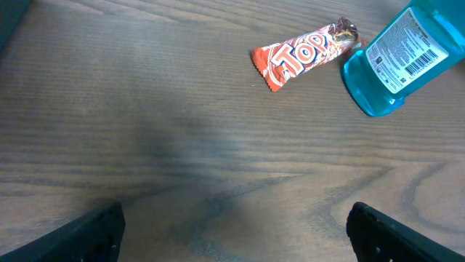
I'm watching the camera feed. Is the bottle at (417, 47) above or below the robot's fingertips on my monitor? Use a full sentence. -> In the photo, the bottle at (417, 47) is above the robot's fingertips.
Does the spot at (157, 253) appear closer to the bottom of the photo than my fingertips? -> Yes.
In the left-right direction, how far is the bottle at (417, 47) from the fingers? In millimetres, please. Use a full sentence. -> Seen from the wrist camera, the bottle at (417, 47) is offset from the fingertips by 163mm right.
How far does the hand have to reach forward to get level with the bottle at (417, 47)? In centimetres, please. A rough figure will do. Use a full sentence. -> Looking down the gripper's axis, the fingertips are behind the bottle at (417, 47) by 15cm.
